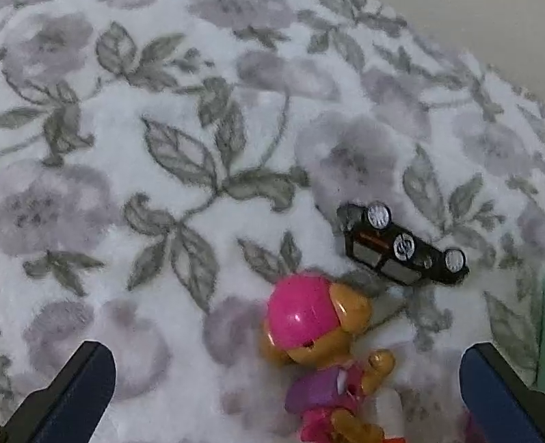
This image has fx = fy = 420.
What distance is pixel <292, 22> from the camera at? ~28.3 cm.
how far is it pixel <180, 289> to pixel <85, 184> ~7.2 cm.
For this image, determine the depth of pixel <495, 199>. ~24.9 cm.
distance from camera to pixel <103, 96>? ~22.0 cm.
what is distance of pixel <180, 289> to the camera ~18.6 cm.
